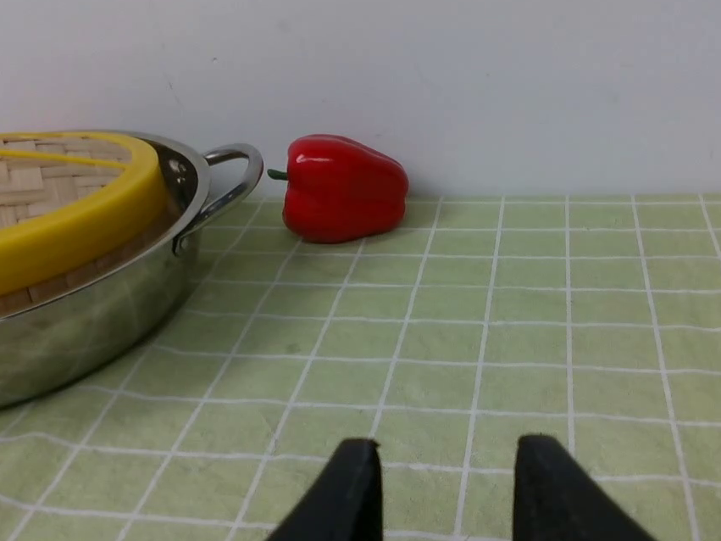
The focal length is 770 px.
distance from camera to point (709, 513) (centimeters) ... 30.5
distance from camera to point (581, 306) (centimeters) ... 44.5
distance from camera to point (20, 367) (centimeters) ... 39.8
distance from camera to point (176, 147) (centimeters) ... 52.0
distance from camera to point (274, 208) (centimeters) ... 61.3
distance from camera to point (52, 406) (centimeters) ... 42.4
